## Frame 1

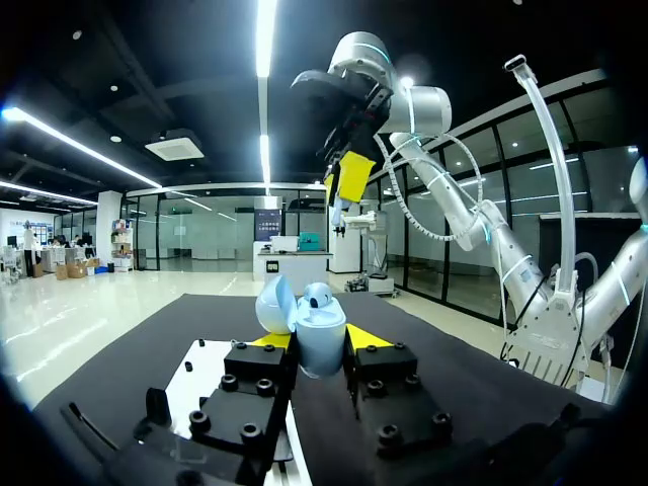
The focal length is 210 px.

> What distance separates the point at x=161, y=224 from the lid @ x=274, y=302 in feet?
That's roughly 20.2 feet.
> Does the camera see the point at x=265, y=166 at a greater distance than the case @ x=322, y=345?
Yes.
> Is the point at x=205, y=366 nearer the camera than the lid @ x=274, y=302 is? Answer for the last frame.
No.
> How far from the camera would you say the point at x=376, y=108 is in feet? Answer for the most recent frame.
The depth is 0.6 feet.
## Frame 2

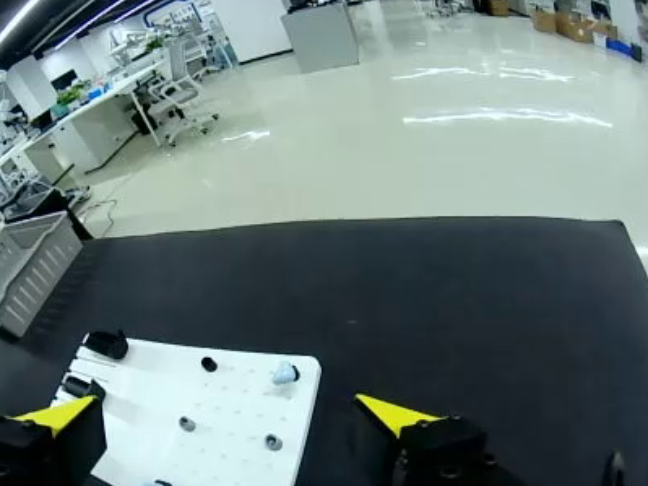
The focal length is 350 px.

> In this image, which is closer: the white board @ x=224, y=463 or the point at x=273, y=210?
That would be the white board @ x=224, y=463.
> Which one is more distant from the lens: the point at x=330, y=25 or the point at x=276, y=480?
I think the point at x=330, y=25.
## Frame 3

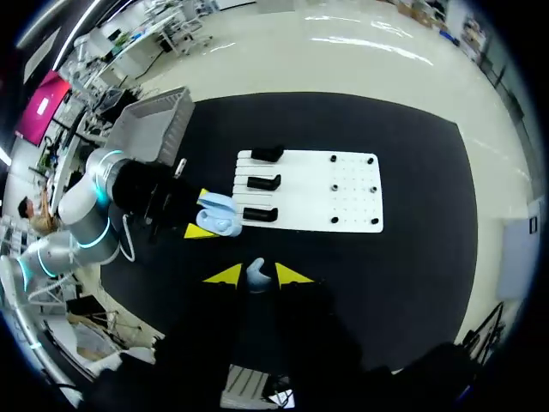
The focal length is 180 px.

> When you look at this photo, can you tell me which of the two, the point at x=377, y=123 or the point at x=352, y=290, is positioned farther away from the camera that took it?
My answer is the point at x=377, y=123.
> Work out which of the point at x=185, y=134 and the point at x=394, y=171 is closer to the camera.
Going with the point at x=394, y=171.
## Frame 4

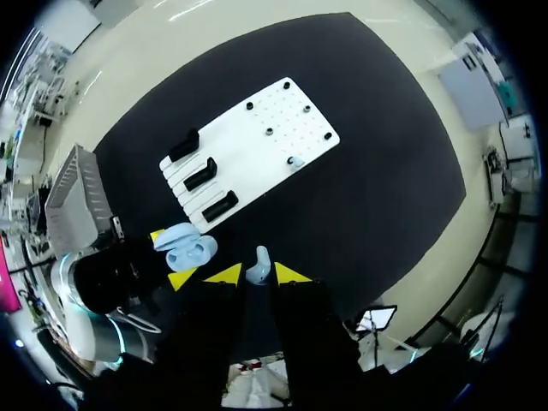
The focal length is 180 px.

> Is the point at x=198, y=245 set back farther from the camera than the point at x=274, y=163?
No.
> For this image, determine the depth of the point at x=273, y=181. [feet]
It's 1.0 feet away.
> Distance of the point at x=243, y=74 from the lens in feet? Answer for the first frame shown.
Estimated at 6.1 feet.
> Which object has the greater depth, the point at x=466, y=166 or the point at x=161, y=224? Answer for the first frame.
Farther: the point at x=161, y=224
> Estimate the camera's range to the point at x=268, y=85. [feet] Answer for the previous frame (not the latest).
The point at x=268, y=85 sits about 4.6 feet away.
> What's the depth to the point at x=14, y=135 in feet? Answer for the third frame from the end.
Somewhere near 7.3 feet.
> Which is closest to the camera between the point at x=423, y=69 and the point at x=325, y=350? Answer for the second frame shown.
The point at x=325, y=350 is nearer the lens.
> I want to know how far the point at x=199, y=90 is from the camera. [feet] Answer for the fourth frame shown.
It's roughly 1.0 feet from the lens.
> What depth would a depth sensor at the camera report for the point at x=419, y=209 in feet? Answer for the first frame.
Depth: 10.5 feet.
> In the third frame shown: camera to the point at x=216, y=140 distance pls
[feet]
1.4 feet, roughly.
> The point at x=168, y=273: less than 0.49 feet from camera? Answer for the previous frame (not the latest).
No.
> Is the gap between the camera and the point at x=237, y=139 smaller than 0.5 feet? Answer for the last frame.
No.
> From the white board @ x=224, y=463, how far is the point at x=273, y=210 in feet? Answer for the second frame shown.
5.3 feet or so.
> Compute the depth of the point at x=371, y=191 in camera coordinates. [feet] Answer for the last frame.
I'd say 1.0 feet.
